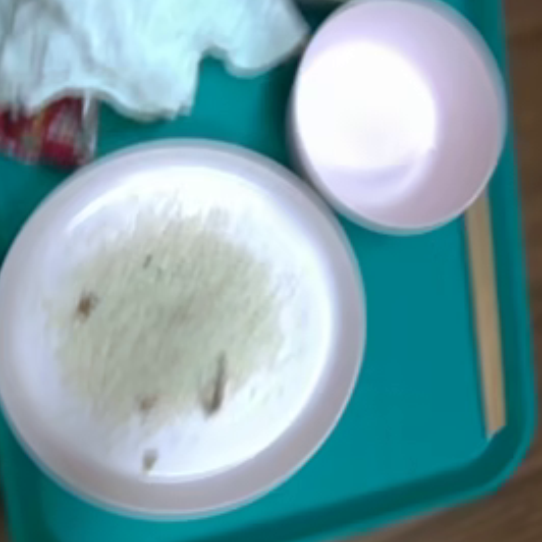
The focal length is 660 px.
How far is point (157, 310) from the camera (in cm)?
34.9
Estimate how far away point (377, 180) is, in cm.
36.9
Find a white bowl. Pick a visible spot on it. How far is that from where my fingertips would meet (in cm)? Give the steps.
Where the fingertips would meet: at (297, 507), depth: about 9.5 cm
White bowl: at (398, 88), depth: about 36.9 cm
Forward = object depth - fingertip depth = 36.9 - 9.5 = 27.4 cm
Right of the fingertips: about 5.3 cm
Down from the fingertips: about -13.7 cm
Straight-line distance = sqrt(forward^2 + right^2 + down^2) = sqrt(27.4^2 + 5.3^2 + (-13.7)^2) = 31.1 cm
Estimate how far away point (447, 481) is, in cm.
41.2
